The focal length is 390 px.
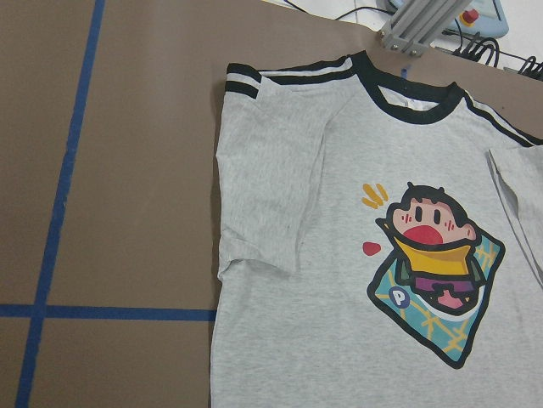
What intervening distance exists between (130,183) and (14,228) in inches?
4.02

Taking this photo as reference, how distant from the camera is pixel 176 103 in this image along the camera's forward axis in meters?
0.427

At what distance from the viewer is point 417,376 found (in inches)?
16.00

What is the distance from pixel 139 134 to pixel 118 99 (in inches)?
1.72

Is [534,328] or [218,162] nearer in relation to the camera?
[218,162]

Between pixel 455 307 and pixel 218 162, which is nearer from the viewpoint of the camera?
pixel 218 162

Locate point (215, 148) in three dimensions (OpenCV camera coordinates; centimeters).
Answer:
(-6.1, -6.3, 42.6)

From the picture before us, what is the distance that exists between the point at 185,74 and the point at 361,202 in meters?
0.249

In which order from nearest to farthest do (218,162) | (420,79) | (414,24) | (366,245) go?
(218,162), (366,245), (414,24), (420,79)

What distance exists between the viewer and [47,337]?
0.313 metres

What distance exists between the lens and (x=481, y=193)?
0.531 meters

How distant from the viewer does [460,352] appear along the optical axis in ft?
1.422

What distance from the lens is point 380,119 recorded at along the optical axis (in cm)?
51.6

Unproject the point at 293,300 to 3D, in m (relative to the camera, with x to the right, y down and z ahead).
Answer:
(0.022, 0.093, 0.390)

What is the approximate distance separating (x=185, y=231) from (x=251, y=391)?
157 millimetres

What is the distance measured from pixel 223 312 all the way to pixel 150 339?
6.6 cm

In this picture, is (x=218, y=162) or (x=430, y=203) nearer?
(x=218, y=162)

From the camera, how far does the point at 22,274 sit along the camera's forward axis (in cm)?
32.3

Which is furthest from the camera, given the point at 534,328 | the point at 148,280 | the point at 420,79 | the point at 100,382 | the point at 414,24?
the point at 420,79

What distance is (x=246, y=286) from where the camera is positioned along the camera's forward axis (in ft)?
1.240

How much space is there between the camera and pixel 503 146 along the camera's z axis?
0.577 metres

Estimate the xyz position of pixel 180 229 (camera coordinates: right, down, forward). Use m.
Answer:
(-0.088, 0.022, 0.380)

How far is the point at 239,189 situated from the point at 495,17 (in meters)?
0.741
